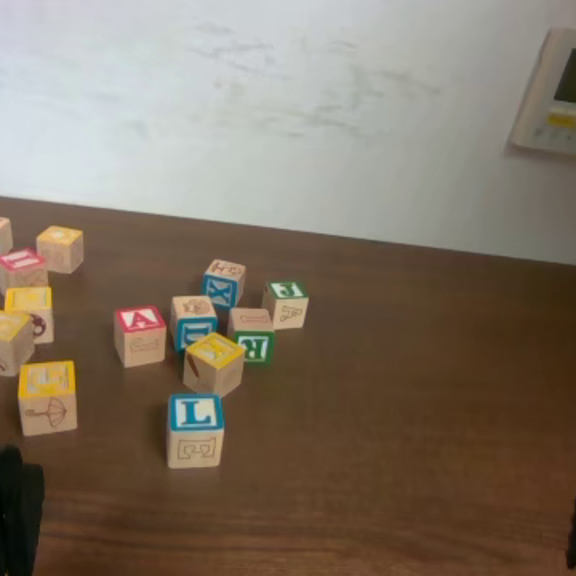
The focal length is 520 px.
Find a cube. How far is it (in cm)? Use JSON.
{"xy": [140, 336], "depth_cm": 36.6}
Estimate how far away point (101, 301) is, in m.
0.44
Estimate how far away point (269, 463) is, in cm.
31.7
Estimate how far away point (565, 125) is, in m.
0.62
